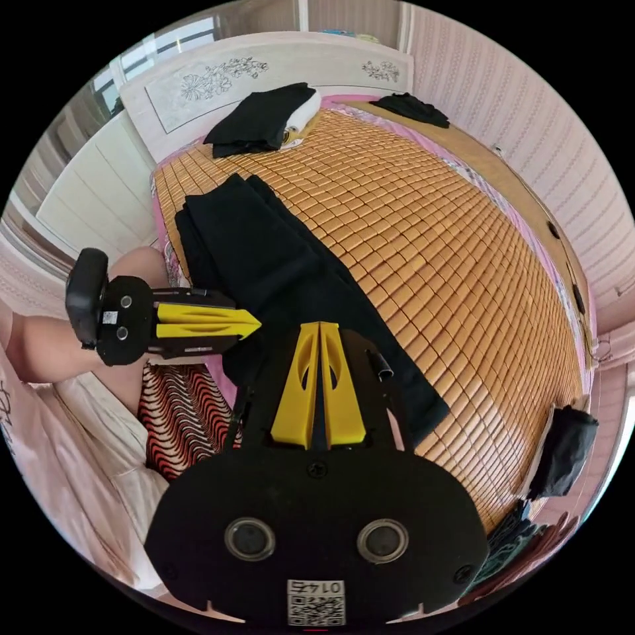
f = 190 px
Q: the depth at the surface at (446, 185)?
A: 39.1 cm
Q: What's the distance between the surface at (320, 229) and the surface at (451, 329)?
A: 30.0 cm
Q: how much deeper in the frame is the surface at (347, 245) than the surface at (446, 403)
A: 7.2 cm
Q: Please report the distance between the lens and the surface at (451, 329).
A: 27.8 cm
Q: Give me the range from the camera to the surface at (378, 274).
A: 30.2 cm
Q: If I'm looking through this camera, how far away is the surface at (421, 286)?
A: 29.9 cm
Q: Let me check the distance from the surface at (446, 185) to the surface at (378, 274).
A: 45.7 cm
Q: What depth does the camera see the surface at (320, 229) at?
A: 32.5 cm
